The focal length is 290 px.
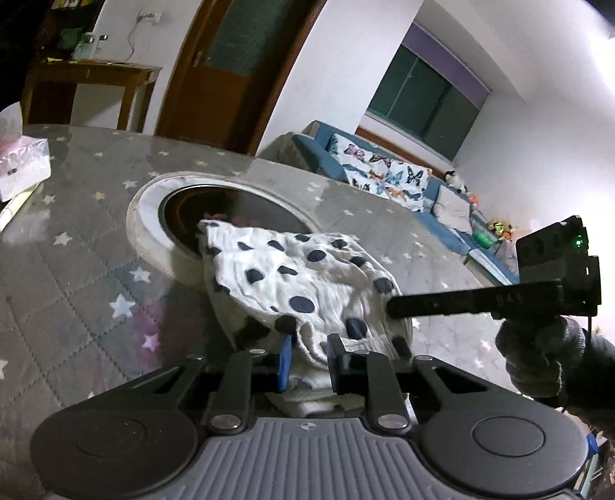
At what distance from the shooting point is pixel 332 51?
179.0 cm

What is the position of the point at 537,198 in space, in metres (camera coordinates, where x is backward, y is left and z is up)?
(-2.430, -2.620, 0.829)

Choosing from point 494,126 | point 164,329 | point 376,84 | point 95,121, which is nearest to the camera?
point 164,329

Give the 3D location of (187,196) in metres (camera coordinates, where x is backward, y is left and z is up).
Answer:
(-0.395, 0.184, 0.111)

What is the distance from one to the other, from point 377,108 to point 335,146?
4.183 ft

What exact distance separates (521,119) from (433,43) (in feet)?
4.885

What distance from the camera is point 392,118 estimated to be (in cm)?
298.9

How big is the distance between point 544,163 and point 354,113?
93.51 inches

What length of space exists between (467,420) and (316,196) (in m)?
0.583

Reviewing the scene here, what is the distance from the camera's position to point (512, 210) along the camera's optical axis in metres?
2.732

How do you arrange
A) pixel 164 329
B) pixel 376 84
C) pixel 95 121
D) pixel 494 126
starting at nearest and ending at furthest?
pixel 164 329 → pixel 95 121 → pixel 376 84 → pixel 494 126

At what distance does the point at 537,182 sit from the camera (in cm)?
241.8

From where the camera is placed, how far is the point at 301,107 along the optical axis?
2.066 m

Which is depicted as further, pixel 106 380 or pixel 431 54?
pixel 431 54

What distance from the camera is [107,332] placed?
0.177 metres

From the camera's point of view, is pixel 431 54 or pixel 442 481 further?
pixel 431 54

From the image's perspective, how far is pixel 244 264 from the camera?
0.252 meters

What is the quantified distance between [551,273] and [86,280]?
41.5 cm

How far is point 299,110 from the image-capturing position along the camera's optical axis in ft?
6.813

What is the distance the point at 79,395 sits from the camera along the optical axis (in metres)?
0.129

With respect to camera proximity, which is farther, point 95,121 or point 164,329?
point 95,121

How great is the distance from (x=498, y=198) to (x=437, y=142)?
1130 millimetres

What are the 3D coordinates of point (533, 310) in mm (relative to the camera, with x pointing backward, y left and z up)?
(-156, -159, -29)
